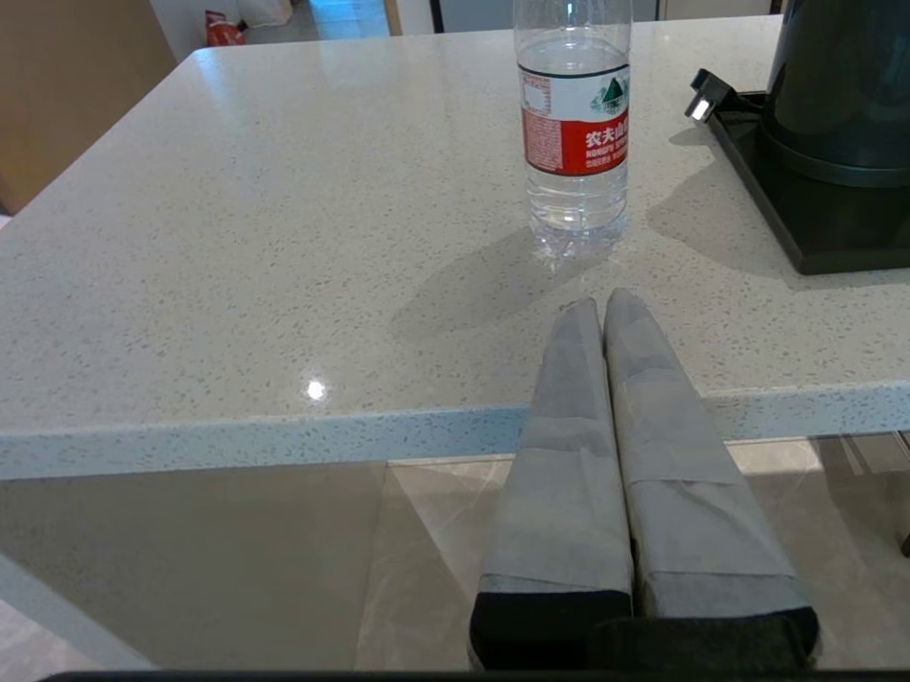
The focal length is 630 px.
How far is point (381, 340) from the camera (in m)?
0.361
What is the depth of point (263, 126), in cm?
58.0
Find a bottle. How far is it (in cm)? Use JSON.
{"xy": [574, 32], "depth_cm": 31.7}
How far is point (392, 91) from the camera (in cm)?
62.5
